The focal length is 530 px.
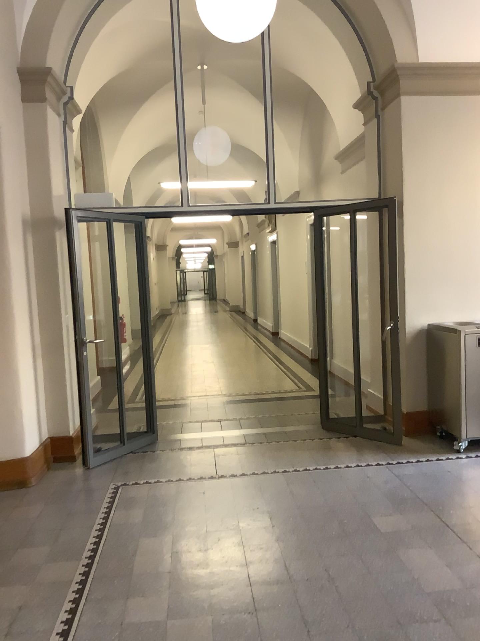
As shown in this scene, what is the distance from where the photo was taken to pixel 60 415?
15.2 feet

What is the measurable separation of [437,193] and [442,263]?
0.62m

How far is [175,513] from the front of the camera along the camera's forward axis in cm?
342

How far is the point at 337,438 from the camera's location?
4742 millimetres

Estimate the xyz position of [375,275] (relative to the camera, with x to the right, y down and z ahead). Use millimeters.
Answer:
(1182, -330, 4633)

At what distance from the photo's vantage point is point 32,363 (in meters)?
4.17

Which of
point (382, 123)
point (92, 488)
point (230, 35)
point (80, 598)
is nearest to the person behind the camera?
point (80, 598)

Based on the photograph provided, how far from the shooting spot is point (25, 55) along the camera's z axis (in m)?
4.20

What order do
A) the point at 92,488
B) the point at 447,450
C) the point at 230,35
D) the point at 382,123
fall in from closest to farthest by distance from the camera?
the point at 230,35 < the point at 92,488 < the point at 447,450 < the point at 382,123

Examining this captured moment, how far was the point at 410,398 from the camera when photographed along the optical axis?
15.6 ft

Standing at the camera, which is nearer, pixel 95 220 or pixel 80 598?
pixel 80 598

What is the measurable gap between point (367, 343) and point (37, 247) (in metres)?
2.92

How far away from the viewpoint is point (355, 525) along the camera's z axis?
314cm

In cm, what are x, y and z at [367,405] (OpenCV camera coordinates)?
(116, 83, 481)

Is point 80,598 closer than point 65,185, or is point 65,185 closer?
point 80,598

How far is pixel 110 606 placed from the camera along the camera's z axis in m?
2.48

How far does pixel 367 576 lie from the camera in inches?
103

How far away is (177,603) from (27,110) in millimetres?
3669

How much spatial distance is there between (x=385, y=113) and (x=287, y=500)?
3478 mm

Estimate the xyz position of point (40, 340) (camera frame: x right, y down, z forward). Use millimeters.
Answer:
(-1631, 222, 4371)

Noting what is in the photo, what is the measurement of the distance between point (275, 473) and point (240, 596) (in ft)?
5.06

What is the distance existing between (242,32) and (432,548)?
3038 mm

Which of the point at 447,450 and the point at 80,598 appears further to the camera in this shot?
the point at 447,450
